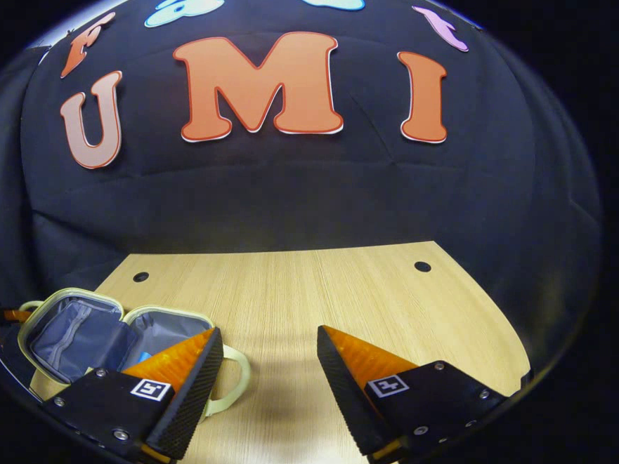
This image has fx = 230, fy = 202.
Q1. How far into the scene is the light wooden table @ (304, 290), counting from the camera, in centimetres?
A1. 53.9 centimetres

Q2. I'd like the distance from the camera to the point at (166, 409). (in centimetres)
A2. 4.6 centimetres

Q3. How far back from the lens is the point at (228, 117), in centimetres?
A3. 42.5 centimetres

Q4. Find the distance between the point at (236, 98) and the camera. (in centimetres)
A4. 40.1 centimetres

Q5. Compare the depth of the point at (161, 370) and the point at (237, 143); which is closer to the camera?
A5. the point at (161, 370)

Q6. How far is the point at (236, 98) located from the light wooden table @ (304, 290), in centimetres?
A6. 52.0 centimetres

Q7. How far away does the point at (381, 222) sit from the point where this was shot, in centimetres?
A7. 65.7 centimetres

